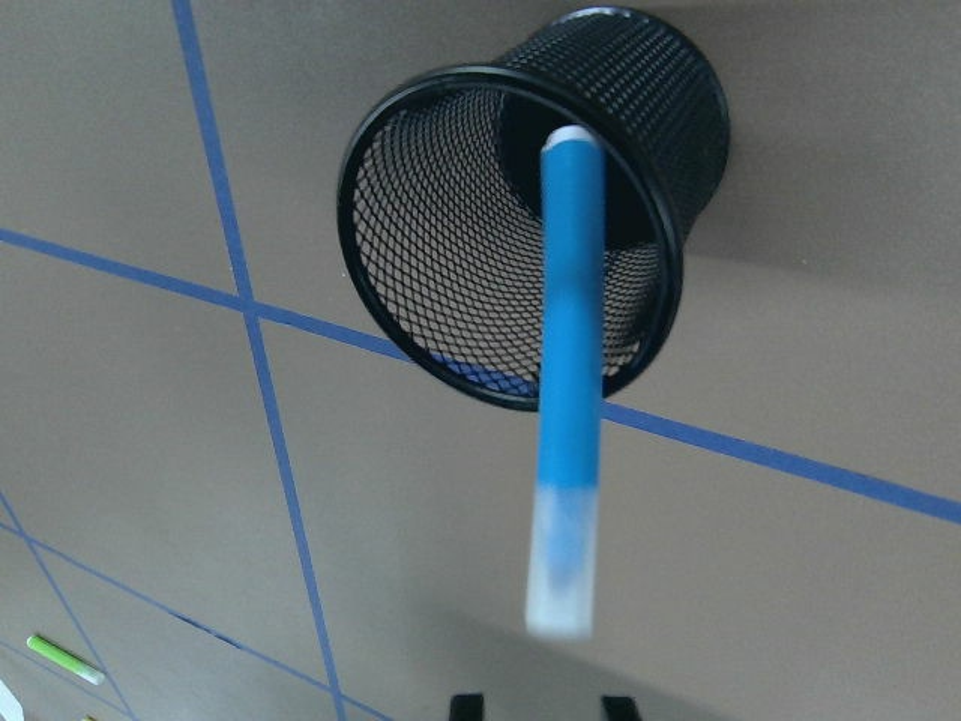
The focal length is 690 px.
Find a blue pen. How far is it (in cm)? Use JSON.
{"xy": [572, 156], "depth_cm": 14.7}
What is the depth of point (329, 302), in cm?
34.4
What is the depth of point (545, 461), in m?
0.14
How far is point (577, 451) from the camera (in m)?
0.14
